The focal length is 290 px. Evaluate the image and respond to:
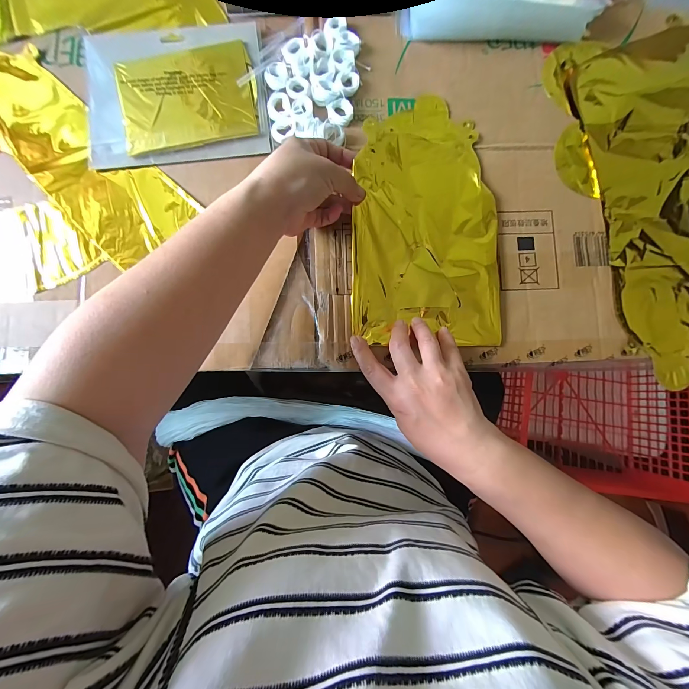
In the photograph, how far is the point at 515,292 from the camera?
12.76 inches

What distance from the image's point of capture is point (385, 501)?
1.039ft

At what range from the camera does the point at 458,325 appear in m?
0.319

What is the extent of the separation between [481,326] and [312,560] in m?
0.263

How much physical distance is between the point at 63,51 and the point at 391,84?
39.4 cm

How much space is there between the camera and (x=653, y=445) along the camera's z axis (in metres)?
0.663

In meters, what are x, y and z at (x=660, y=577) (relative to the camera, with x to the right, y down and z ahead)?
(0.234, 0.172, 0.218)

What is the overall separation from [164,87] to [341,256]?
280 mm

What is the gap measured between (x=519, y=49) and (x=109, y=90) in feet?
1.602

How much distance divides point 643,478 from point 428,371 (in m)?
0.749

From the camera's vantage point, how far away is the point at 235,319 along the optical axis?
12.23 inches

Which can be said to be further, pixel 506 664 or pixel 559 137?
pixel 559 137

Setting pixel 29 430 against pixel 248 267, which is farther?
pixel 248 267

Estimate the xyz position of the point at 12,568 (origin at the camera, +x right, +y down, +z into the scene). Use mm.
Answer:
(-137, 92, 121)

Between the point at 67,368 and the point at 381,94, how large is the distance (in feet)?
1.341

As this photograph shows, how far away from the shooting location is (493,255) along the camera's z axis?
0.320 m

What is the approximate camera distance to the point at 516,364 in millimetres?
320

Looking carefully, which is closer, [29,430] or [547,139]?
[29,430]

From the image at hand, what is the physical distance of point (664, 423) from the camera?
2.135ft

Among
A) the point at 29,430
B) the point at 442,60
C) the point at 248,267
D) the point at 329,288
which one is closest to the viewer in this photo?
the point at 29,430

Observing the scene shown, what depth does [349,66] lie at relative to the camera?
0.340 metres

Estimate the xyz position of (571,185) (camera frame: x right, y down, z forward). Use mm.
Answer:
(258, -181, 335)

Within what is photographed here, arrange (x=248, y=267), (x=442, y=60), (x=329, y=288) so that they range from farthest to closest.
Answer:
(x=442, y=60), (x=329, y=288), (x=248, y=267)
